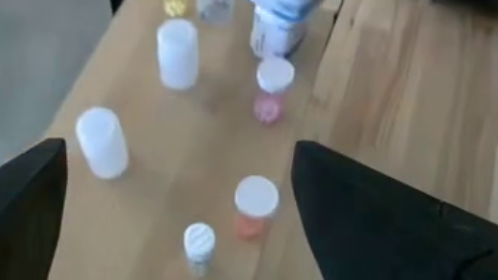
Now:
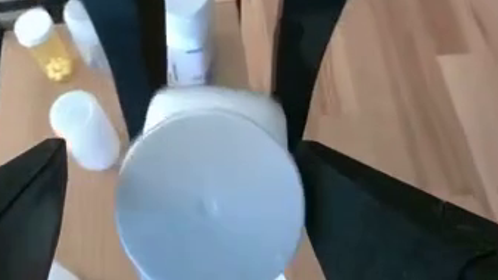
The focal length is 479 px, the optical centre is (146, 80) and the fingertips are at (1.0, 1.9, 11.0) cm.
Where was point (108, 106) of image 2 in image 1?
[200, 49]
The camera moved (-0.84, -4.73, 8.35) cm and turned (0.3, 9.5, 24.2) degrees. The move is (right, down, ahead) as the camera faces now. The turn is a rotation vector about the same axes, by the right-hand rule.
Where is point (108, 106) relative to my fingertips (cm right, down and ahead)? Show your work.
Same point in image 1: (200, 49)
Lens distortion: small
Without the rotation = (200, 49) rotated by (-0.3, -9.5, -24.2) degrees = (106, 49)
Disparity in y = 49 - 106 = -57 px
Pixels from centre = 49 - 80 = -31 px
Depth = (focal length * move down - pixels from centre * move ahead) / disparity = (479 * (-4.73) - (-31) * 8.35) / (-57) = (-2265.67 - (-258.85)) / (-57) = -2006.82 / (-57) = 35.2 cm
Right of the camera = (x - centre x) * depth / focal length = (108 - 146) * 35.2 / 479 = -2.8 cm
Down from the camera = (y - centre y) * depth / focal length = (106 - 80) * 35.2 / 479 = 1.9 cm
Offset = (right, down, depth) - fingertips = (-2.8, 1.9, 35.2) - (1.0, 1.9, 11.0) = (-3.8, 0.0, 24.2) cm
If I closed now, would that point be between the fingertips? no
